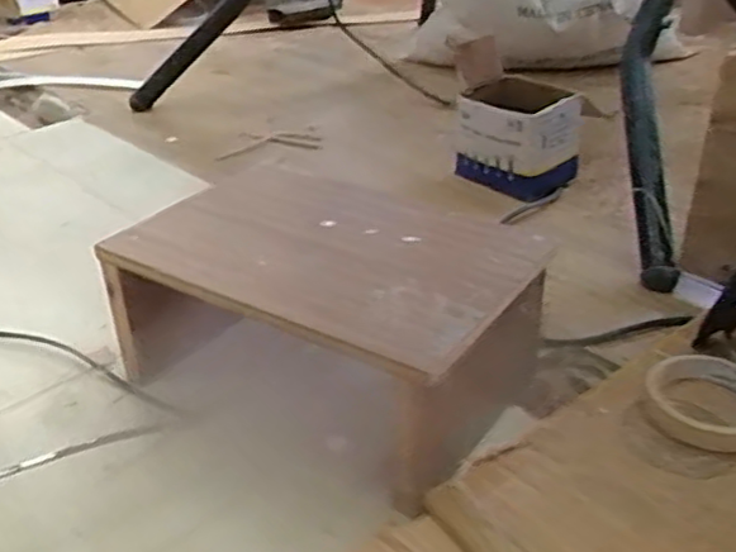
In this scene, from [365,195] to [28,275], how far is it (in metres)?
0.355

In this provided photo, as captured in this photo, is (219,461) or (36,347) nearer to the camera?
(219,461)

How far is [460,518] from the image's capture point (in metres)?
0.499

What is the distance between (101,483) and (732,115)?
556 millimetres

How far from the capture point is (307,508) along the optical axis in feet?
1.780

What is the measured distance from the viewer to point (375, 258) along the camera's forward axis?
58.1cm

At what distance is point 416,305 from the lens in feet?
1.727

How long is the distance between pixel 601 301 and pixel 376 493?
1.062 feet

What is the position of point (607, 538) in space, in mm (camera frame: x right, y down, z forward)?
(144, 158, 482)

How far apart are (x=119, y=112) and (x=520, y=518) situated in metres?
0.938

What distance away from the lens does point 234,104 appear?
1.233 meters

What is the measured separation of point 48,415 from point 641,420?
0.446 m

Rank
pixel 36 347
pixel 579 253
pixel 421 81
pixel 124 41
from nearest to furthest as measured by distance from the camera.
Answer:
1. pixel 36 347
2. pixel 579 253
3. pixel 421 81
4. pixel 124 41

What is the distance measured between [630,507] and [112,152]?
0.820m

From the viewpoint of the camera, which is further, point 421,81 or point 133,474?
point 421,81

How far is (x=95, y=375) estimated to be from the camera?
0.661 m

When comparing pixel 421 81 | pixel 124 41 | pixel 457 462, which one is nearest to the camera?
pixel 457 462

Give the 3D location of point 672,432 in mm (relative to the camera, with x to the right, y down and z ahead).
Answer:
(212, 109, 561)

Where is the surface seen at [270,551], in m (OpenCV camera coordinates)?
(-0.061, 0.172, 0.505)

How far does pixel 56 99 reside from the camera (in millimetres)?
1273

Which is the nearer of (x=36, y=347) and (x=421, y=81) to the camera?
(x=36, y=347)

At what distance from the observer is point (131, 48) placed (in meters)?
1.527

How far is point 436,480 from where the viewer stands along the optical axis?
1.717ft
